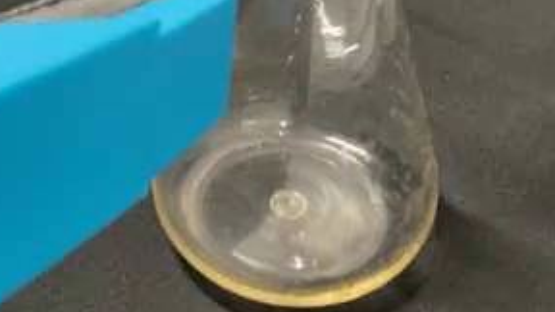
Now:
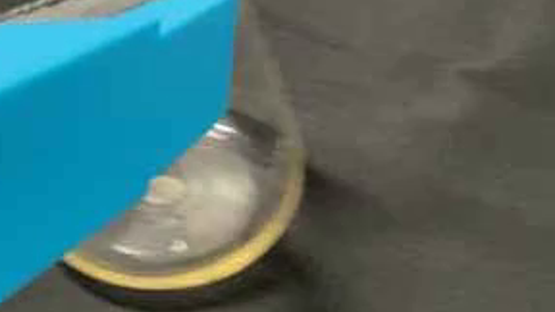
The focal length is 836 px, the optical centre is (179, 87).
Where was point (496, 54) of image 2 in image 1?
out of view
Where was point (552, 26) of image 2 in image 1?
out of view
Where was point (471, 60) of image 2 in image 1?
out of view
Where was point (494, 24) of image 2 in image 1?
out of view
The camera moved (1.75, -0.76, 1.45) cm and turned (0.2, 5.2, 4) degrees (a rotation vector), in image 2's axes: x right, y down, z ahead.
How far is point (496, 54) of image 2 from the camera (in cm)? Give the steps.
Match in image 1: out of view, so can't triangulate
Depth by eye ≈ 29.1 cm
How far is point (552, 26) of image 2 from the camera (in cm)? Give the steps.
Match in image 1: out of view, so can't triangulate
Depth by eye ≈ 30.1 cm
